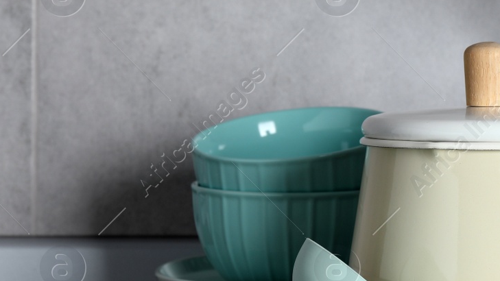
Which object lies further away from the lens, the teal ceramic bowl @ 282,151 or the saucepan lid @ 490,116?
The teal ceramic bowl.
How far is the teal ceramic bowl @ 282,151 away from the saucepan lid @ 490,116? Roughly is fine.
Around 9 inches.
